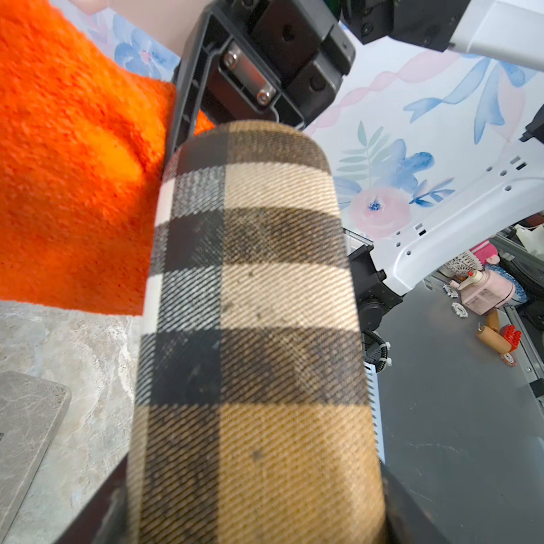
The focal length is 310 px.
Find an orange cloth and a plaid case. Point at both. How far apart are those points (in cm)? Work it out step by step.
Orange cloth: at (20, 172), depth ≈ 9.5 cm
Plaid case: at (253, 461), depth ≈ 6.5 cm
Offset in the image plane ≈ 9.9 cm
Depth offset = 9.5 - 6.5 = 3.0 cm
Straight-line distance = √(offset in the image plane² + depth offset²) = √(9.9² + 3.0²) = 10.3 cm
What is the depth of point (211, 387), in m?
0.070
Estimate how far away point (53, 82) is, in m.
0.095
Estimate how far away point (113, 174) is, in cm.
10.7
